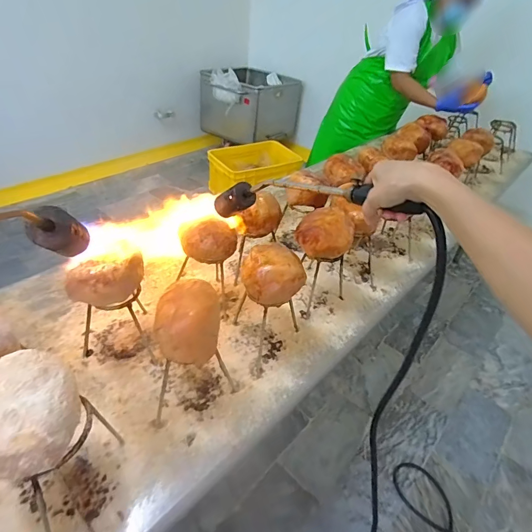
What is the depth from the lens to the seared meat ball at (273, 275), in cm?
69.1
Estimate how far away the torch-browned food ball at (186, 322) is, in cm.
57.8
